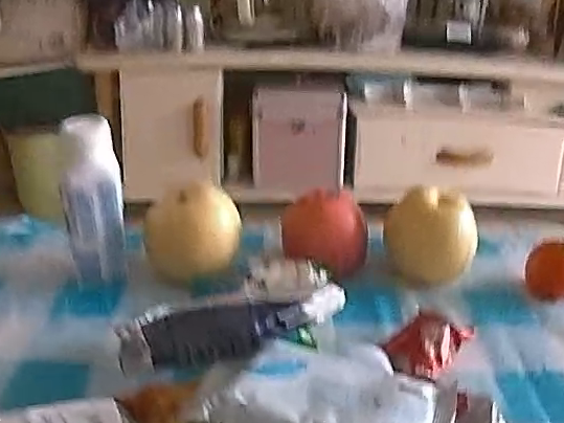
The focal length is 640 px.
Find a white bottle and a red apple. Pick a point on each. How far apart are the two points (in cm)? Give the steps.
White bottle: at (91, 183), depth ~ 48.4 cm
Red apple: at (323, 226), depth ~ 50.7 cm
Gap across the image ~ 18.4 cm
Depth gap = 50.7 - 48.4 = 2.3 cm
Distance = sqrt(gap across the image**2 + depth gap**2) = sqrt(18.4**2 + 2.3**2) = 18.5 cm
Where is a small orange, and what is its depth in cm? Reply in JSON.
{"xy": [556, 264], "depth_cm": 48.4}
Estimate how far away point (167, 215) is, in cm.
50.8
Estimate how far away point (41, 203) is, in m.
1.654
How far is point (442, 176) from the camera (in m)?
1.500
